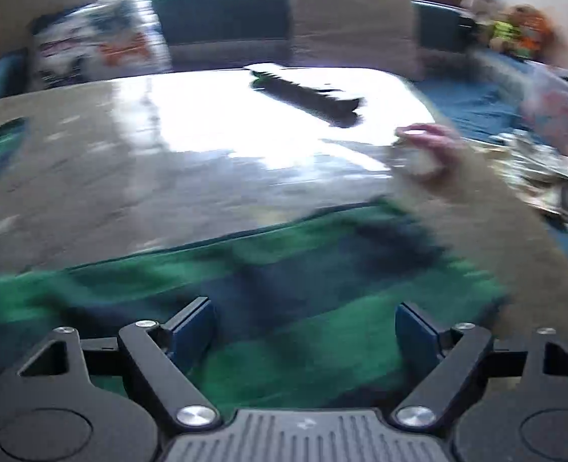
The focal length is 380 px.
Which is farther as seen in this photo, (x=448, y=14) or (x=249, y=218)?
(x=448, y=14)

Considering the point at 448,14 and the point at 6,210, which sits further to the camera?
the point at 448,14

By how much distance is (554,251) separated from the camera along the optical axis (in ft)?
0.649

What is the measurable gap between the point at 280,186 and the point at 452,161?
13.9cm

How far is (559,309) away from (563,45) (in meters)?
1.589

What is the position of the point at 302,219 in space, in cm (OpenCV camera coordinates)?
(1.1, -0.6, 21.2)

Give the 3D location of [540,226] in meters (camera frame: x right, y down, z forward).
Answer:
(0.179, -0.001, 0.218)

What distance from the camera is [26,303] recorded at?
0.504 ft

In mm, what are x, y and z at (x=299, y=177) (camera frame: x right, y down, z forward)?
(10, -36, 256)

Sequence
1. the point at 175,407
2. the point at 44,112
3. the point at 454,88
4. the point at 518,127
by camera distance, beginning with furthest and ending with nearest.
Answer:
the point at 454,88 > the point at 518,127 > the point at 44,112 > the point at 175,407

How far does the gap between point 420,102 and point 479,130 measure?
0.857m

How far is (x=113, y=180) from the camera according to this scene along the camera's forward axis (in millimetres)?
252

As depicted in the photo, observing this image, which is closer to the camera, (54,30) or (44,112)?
(44,112)

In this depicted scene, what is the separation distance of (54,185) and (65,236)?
6.9 cm

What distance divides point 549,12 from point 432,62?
2.127 feet

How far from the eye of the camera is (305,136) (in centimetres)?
30.8

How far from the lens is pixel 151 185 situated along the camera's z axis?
247 millimetres

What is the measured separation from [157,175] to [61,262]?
0.098m

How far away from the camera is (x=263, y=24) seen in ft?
5.035

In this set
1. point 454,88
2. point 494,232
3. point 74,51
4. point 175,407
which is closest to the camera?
point 175,407

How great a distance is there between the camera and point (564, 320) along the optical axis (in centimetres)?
15.5

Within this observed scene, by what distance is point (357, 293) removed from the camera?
16.9cm

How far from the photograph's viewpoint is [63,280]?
16.6cm
